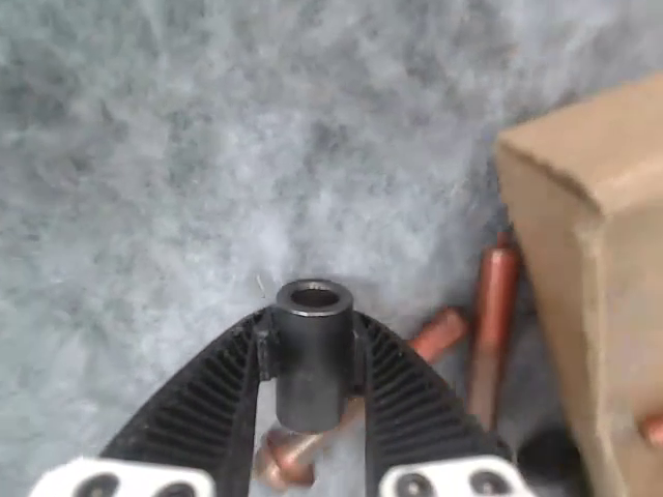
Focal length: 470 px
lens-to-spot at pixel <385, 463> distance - 0.08 m
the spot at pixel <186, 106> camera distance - 0.10 m
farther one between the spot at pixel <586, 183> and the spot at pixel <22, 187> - The spot at pixel <22, 187>
